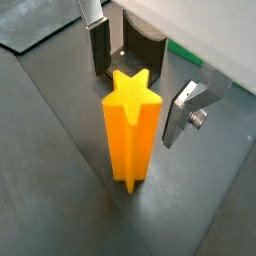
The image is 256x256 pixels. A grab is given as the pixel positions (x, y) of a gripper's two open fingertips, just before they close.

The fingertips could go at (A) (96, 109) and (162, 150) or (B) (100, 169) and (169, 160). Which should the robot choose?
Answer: A

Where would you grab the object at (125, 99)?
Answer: [[96, 119], [165, 120]]

